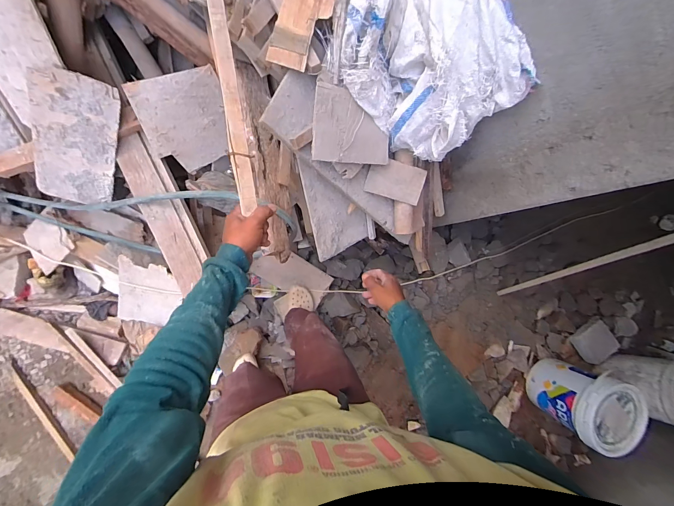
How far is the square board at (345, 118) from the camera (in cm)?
81.5
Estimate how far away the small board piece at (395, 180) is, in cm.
94.8
